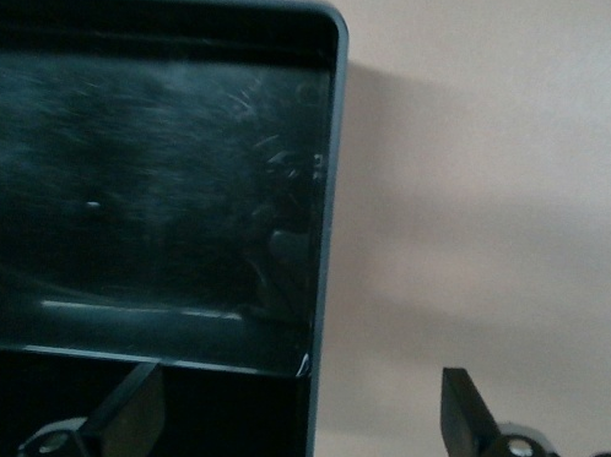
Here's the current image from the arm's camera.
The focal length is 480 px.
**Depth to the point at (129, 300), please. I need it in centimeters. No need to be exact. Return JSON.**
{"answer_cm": 34}

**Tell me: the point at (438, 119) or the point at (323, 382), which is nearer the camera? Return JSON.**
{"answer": "point at (438, 119)"}

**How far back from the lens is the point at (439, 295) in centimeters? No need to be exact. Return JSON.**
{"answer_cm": 32}

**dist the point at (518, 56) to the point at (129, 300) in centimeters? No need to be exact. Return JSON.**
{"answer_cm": 30}

